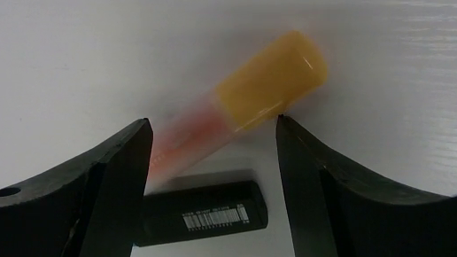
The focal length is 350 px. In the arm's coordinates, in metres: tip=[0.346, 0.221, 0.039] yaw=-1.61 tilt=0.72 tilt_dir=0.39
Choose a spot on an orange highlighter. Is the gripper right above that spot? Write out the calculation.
Orange highlighter: at (246, 100)
Where the gripper would land: (214, 124)
Offset right in the picture ~ 0.015 m
Offset up in the picture ~ 0.013 m
Picture right, in the arm's axes = (cos(yaw), sin(yaw)) = (cos(-1.61), sin(-1.61)) = (-0.039, -0.999)
Picture up, in the arm's axes = (-sin(yaw), cos(yaw)) = (0.999, -0.039)
Move = offset right * picture right + offset up * picture up = 0.015 * (-0.039, -0.999) + 0.013 * (0.999, -0.039) = (0.012, -0.015) m
Goal = tip + move = (0.346, 0.221) + (0.012, -0.015) = (0.358, 0.206) m
Length of the move = sqrt(0.012**2 + (-0.015)**2) = 0.019 m
Lined up (within 0.02 m)? 0.019 < 0.02, so yes
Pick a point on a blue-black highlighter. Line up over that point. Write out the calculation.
Blue-black highlighter: at (202, 213)
Where the gripper would land: (214, 124)
Offset right in the picture ~ -0.007 m
Offset up in the picture ~ -0.044 m
Picture right, in the arm's axes = (cos(yaw), sin(yaw)) = (cos(-1.61), sin(-1.61)) = (-0.039, -0.999)
Picture up, in the arm's axes = (-sin(yaw), cos(yaw)) = (0.999, -0.039)
Move = offset right * picture right + offset up * picture up = -0.007 * (-0.039, -0.999) + (-0.044) * (0.999, -0.039) = (-0.044, 0.009) m
Goal = tip + move = (0.346, 0.221) + (-0.044, 0.009) = (0.302, 0.230) m
Length of the move = sqrt((-0.044)**2 + 0.009**2) = 0.045 m
Lined up before moving (within 0.02 m)? 0.045 >= 0.02, so no
